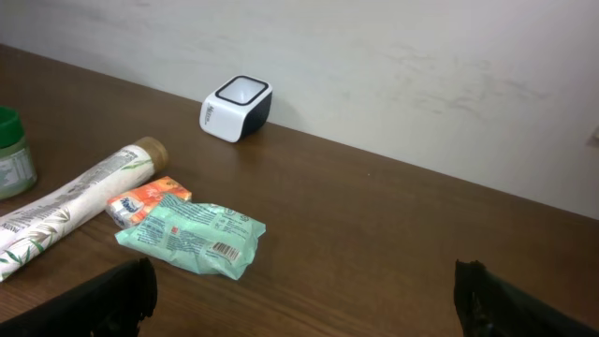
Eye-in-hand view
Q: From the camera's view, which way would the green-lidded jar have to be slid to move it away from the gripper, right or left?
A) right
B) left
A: B
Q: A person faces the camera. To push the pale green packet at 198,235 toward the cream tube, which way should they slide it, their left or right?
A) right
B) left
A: A
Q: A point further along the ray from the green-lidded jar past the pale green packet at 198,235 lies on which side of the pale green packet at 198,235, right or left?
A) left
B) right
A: B
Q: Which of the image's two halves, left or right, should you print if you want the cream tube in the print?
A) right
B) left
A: B
